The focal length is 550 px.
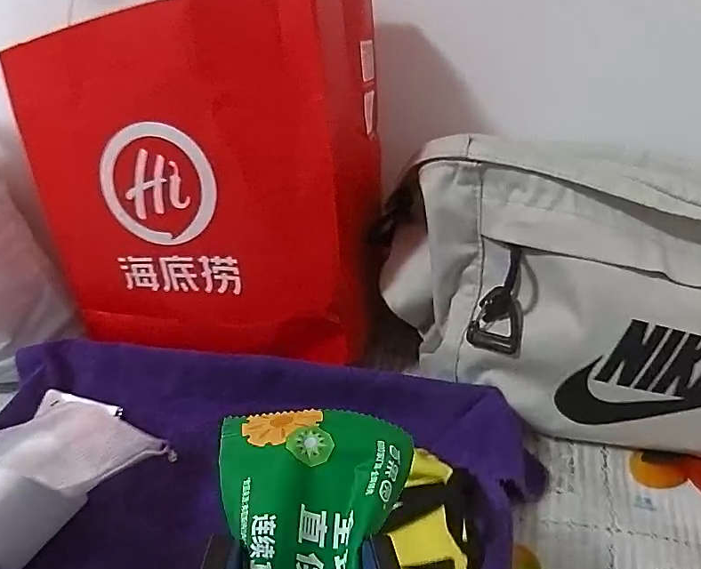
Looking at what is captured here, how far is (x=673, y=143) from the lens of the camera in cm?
37.0

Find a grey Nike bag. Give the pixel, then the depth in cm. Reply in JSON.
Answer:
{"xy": [646, 306], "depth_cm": 28.4}

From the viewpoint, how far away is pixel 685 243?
282 millimetres

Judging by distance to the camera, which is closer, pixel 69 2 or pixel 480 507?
pixel 480 507

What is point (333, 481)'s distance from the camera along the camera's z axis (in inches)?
4.84

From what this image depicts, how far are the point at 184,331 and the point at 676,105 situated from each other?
1.357ft

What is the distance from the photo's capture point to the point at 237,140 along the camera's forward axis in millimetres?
306

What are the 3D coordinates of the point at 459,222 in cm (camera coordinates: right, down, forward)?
(6.5, -3.9, 32.7)

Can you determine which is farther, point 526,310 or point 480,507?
point 526,310

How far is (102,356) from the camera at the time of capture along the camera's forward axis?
0.379m

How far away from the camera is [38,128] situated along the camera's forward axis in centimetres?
33.0

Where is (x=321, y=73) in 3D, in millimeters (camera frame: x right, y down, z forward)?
(-13, -116, 283)

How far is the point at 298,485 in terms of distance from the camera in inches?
4.77

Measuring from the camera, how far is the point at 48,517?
25.6 centimetres

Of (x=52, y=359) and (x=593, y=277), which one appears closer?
(x=593, y=277)

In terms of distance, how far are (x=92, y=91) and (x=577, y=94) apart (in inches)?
13.14

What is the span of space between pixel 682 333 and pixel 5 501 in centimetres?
39.2

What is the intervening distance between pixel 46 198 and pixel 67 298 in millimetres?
103
